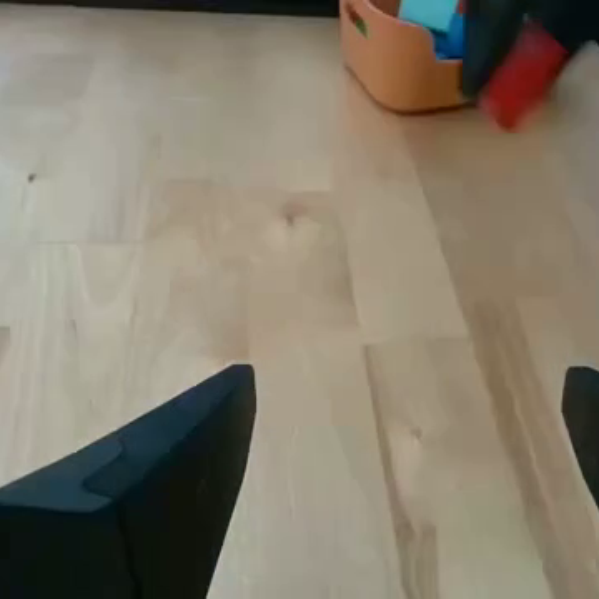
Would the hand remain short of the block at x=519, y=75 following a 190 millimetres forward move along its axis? no
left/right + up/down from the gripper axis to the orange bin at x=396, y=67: right by 10 millimetres; up by 79 millimetres
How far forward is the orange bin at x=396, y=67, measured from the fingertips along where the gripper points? 245 millimetres
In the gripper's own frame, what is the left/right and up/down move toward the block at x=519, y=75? right by 52 millimetres; up by 68 millimetres
